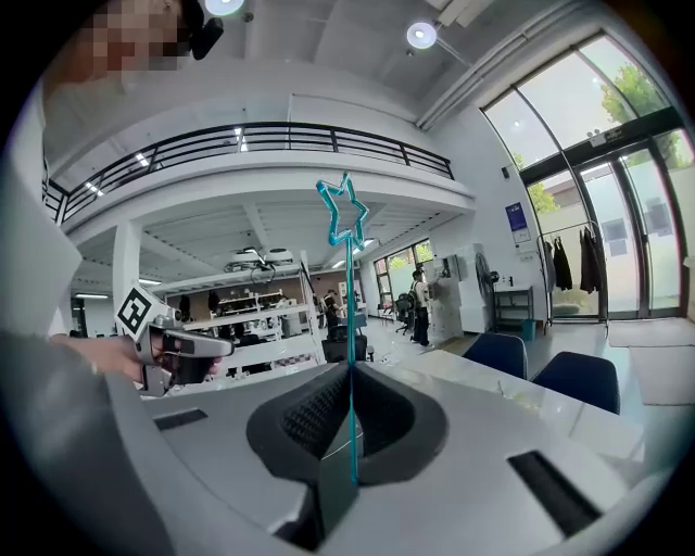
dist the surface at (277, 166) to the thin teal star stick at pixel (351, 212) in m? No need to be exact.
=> 1.8
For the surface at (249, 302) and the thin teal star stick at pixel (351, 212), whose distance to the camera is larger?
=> surface at (249, 302)
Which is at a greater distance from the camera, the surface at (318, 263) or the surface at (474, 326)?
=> surface at (318, 263)
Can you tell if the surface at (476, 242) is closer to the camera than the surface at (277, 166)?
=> no
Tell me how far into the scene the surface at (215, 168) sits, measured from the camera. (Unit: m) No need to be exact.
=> 1.3
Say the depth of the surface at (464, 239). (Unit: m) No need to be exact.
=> 3.6
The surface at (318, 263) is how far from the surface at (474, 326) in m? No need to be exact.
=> 5.2
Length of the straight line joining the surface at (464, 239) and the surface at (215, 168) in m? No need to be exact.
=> 5.0
